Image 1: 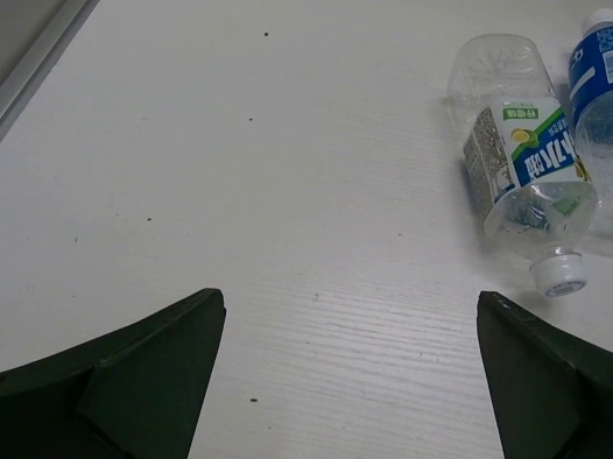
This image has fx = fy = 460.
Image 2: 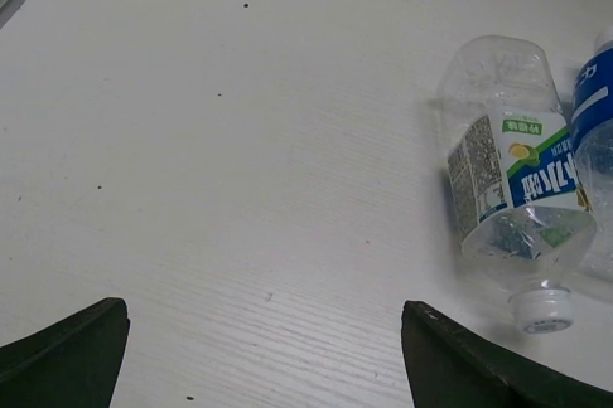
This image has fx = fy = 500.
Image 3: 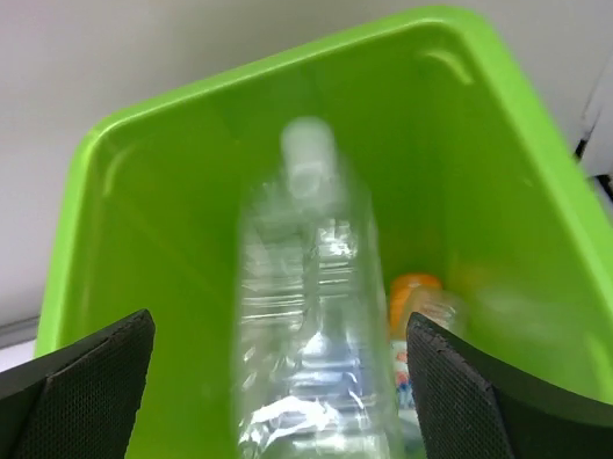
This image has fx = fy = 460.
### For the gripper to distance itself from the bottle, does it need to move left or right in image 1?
left

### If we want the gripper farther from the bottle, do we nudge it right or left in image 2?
left

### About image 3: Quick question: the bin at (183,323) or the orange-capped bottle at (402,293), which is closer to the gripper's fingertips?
bin

